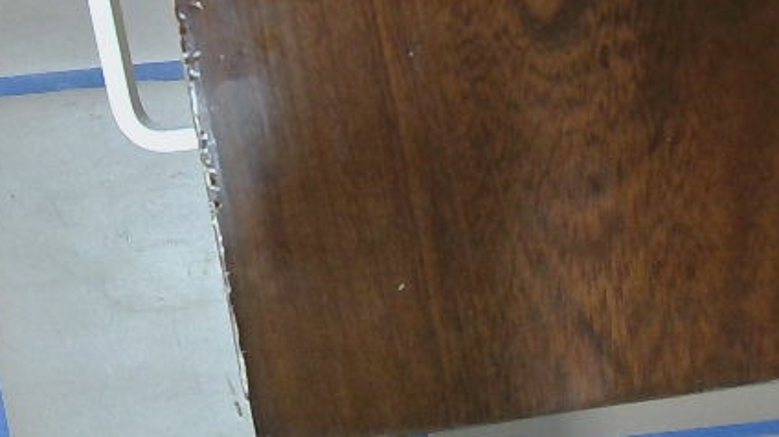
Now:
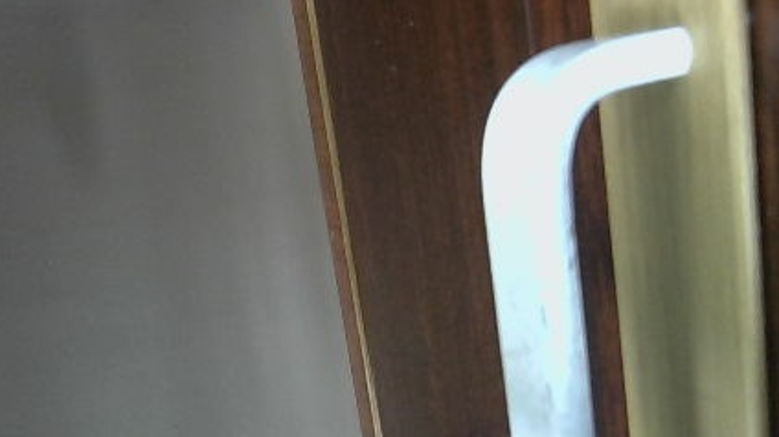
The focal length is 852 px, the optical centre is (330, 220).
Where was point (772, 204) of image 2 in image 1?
out of view
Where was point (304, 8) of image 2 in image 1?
out of view
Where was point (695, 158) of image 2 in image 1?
out of view
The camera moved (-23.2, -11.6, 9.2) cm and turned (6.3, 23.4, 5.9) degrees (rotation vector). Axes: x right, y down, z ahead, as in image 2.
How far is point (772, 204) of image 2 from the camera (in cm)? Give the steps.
Same point in image 1: out of view, so can't triangulate
Depth ≈ 12.3 cm
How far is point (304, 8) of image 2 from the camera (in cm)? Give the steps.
Same point in image 1: out of view, so can't triangulate
Depth ≈ 26.1 cm
